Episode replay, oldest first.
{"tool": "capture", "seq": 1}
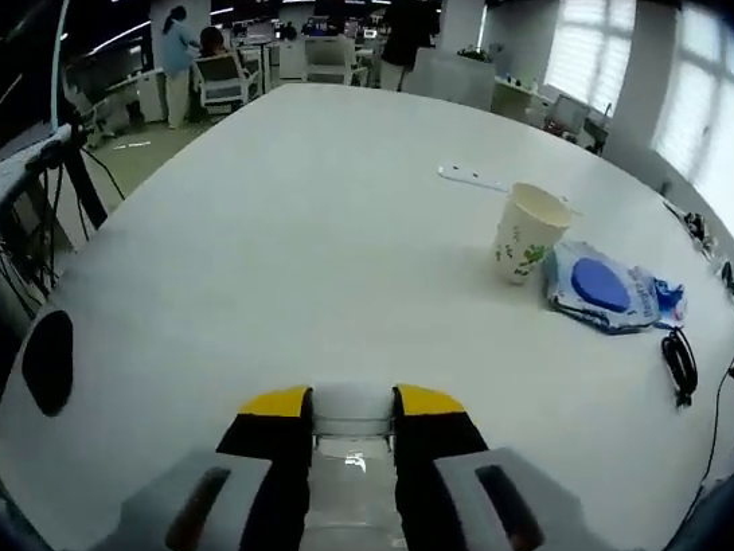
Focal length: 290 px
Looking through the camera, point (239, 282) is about 9 inches away.
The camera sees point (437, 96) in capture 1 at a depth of 50 inches.
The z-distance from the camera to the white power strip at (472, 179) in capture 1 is 16 inches.
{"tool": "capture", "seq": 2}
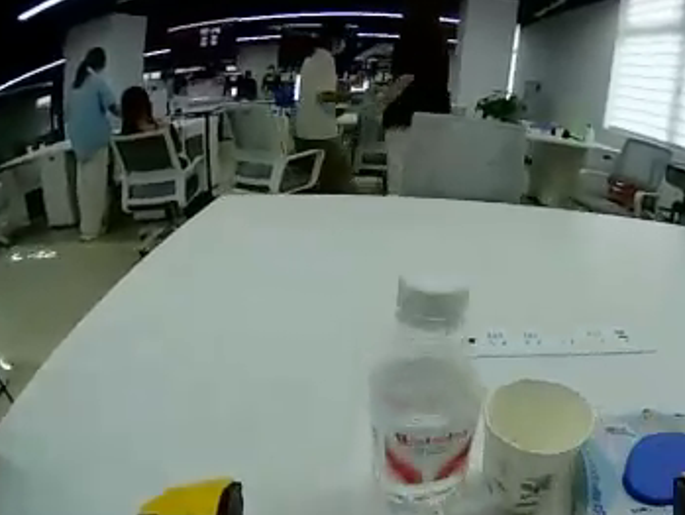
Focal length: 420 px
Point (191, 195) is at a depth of 107 inches.
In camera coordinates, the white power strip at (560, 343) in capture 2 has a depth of 16 inches.
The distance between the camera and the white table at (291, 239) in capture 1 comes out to 11 inches.
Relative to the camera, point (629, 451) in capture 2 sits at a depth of 10 inches.
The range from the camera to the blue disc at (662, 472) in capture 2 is 8 inches.
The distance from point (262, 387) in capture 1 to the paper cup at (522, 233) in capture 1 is 9 inches.
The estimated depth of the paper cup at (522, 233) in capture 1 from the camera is 9 inches.
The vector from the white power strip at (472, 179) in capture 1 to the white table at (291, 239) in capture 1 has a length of 12 inches.
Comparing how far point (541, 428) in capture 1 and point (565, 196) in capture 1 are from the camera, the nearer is point (541, 428) in capture 1.
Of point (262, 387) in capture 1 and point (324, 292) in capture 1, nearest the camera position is point (262, 387) in capture 1.
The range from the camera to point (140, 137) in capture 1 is 95 inches.
